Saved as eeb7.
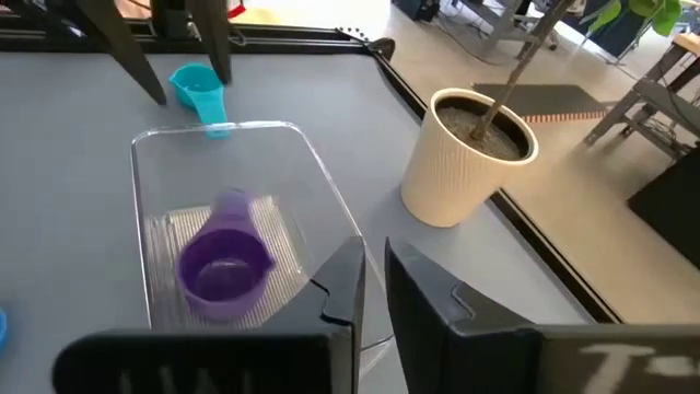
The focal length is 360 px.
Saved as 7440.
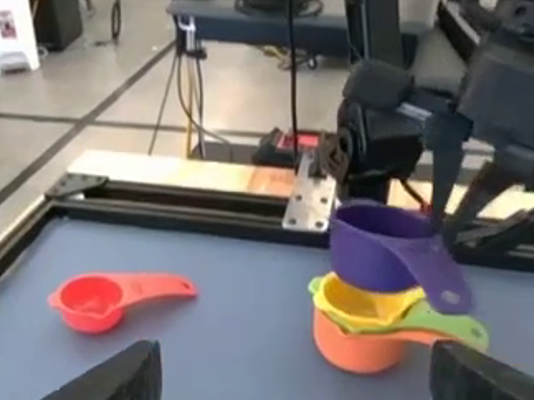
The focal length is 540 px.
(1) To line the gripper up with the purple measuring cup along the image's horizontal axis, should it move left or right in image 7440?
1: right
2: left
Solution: 1
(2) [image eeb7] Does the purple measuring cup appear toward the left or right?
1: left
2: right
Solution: 1
